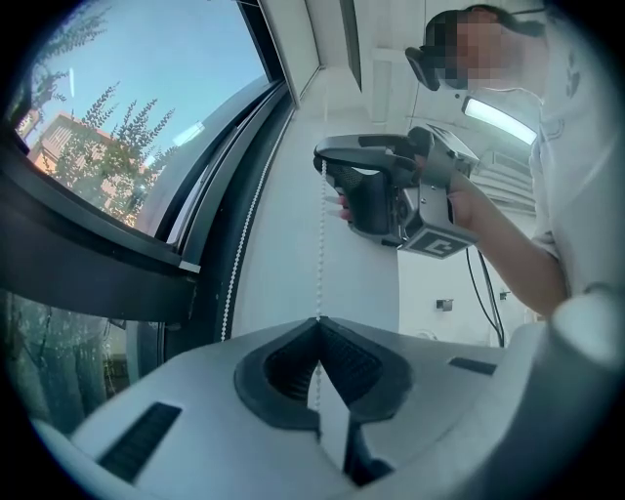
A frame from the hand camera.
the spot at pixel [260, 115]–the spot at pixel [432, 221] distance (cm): 40.9
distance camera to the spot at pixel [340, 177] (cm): 15.5
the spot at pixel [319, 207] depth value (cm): 22.9
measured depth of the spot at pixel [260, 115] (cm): 27.0
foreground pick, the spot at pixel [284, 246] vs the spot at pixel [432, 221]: spot at pixel [432, 221]
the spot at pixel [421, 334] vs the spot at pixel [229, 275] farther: spot at pixel [421, 334]
